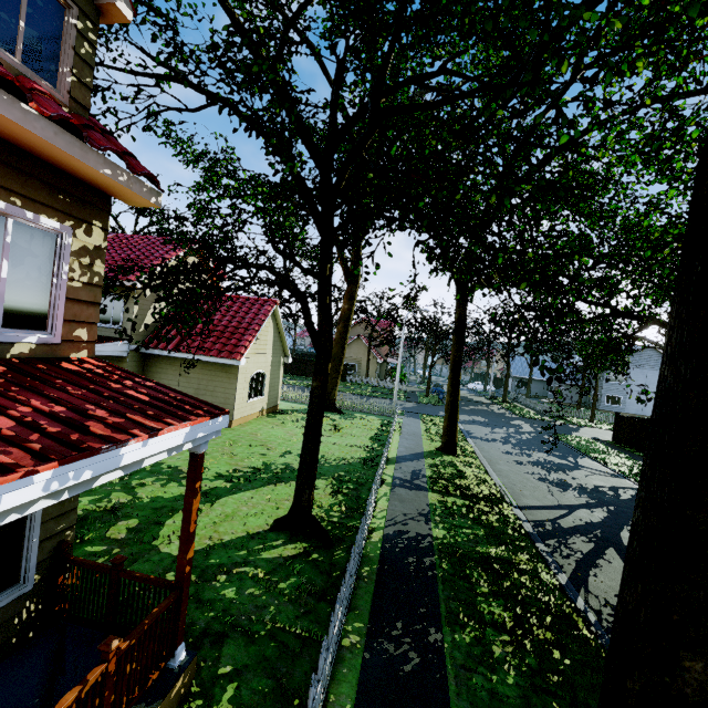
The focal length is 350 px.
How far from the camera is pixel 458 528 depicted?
983 cm

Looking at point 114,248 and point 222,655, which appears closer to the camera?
point 222,655

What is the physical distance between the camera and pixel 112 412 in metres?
3.32

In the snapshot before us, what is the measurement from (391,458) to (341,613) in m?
10.2

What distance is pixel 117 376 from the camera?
14.3ft

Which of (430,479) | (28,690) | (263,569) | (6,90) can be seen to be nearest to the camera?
(6,90)

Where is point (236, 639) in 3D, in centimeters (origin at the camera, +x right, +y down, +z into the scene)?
(-174, 422, 522)

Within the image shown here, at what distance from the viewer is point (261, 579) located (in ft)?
21.3

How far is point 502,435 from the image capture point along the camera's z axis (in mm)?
24453

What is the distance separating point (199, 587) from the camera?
6152 millimetres

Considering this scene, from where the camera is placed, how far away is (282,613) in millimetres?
5863

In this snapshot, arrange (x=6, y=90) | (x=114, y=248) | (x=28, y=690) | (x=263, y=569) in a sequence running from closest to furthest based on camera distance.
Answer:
(x=6, y=90) < (x=28, y=690) < (x=263, y=569) < (x=114, y=248)

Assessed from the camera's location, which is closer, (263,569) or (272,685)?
(272,685)

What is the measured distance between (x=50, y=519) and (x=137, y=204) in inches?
168

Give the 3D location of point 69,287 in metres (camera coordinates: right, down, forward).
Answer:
(-3.48, -0.82, 4.32)

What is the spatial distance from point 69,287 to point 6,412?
87.9 inches

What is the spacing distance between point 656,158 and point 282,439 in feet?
49.5

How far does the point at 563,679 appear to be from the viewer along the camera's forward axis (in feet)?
17.8

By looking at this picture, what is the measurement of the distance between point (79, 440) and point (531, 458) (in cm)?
2062

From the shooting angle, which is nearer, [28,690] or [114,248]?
[28,690]

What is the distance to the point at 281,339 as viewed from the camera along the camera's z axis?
21.8 m

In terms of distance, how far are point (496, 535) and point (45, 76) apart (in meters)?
12.3

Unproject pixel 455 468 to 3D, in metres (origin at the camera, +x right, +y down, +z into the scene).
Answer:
(4.39, 4.96, 15.34)
